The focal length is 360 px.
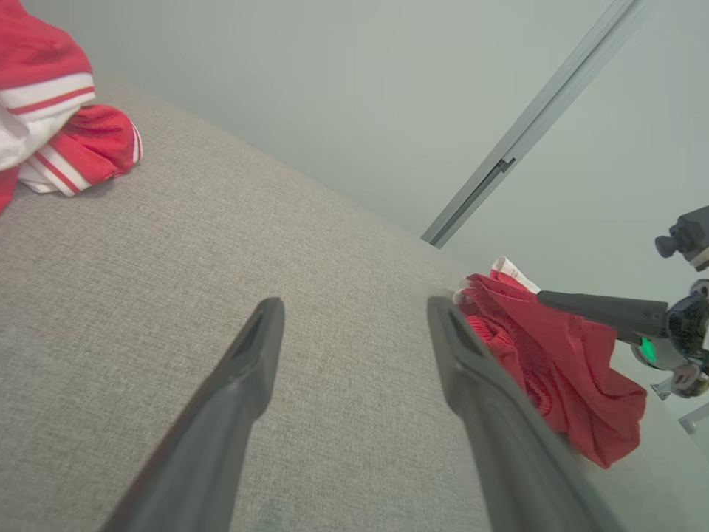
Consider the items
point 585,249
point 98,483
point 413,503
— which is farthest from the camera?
point 585,249

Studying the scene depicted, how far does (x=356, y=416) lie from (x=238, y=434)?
159 millimetres

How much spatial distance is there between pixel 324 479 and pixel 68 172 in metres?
0.230

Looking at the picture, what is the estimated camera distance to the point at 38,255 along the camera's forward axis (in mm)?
184

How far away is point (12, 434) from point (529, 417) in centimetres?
18.2

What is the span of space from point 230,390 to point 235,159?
35.1 centimetres

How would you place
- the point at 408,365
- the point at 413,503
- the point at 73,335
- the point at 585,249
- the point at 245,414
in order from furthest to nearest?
the point at 585,249 > the point at 408,365 > the point at 413,503 > the point at 73,335 > the point at 245,414

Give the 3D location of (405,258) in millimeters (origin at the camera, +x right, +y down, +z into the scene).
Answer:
(59, -8, 416)

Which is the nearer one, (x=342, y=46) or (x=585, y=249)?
(x=342, y=46)

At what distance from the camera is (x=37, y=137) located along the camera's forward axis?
0.636 feet

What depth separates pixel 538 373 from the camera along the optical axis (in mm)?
309

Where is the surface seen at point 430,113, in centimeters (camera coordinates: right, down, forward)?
(14.2, -28.6, 68.7)

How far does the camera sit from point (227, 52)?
0.622 m

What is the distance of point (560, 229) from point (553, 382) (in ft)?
2.125

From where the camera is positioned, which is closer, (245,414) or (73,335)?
(245,414)

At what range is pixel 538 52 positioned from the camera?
0.630m

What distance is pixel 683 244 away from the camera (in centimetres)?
26.4

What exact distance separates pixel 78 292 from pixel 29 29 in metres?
0.149

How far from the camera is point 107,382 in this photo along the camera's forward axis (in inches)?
6.37

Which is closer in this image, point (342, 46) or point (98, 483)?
point (98, 483)

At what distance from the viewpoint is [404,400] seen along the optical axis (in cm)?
24.4

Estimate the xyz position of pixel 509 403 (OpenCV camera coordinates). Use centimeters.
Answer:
(3.0, 2.7, 6.8)

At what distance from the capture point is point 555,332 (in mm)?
277
